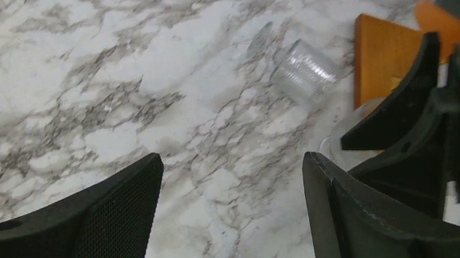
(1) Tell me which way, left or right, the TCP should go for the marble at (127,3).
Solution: left
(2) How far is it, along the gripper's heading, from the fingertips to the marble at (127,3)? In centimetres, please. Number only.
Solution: 33.4
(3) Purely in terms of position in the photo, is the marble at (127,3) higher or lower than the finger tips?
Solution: higher
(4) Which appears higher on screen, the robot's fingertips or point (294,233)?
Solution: the robot's fingertips
